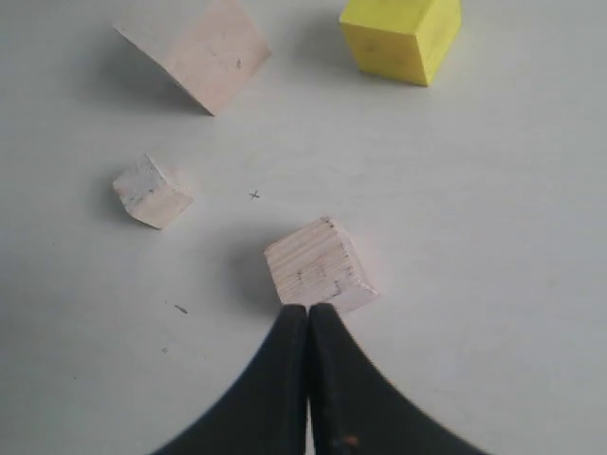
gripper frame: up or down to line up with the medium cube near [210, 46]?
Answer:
up
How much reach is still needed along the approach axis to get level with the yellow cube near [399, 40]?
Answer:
236 millimeters
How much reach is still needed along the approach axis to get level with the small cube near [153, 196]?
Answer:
253 millimeters
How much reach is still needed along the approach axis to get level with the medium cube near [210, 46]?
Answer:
303 millimeters
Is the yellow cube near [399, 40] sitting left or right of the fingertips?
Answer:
right
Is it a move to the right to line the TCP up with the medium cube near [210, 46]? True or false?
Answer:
false
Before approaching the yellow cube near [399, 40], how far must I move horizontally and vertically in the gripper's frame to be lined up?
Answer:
right 67 millimeters; up 70 millimeters
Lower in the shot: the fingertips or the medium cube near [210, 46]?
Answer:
the fingertips
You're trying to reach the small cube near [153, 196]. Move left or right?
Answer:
left
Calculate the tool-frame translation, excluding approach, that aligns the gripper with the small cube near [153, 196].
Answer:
left 117 millimeters; down 47 millimeters
